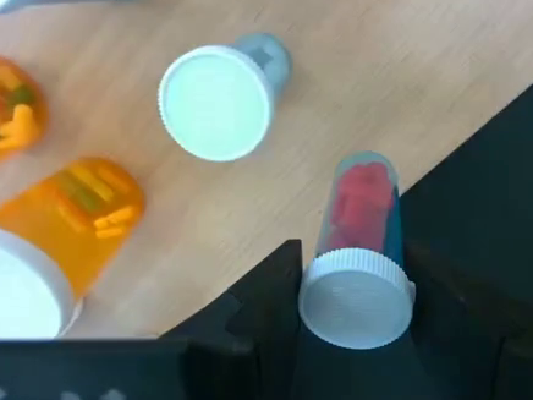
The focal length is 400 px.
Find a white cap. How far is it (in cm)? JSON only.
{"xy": [357, 290], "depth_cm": 8.6}
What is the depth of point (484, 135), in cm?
15.9
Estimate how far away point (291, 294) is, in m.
0.084
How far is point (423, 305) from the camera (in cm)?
8.8
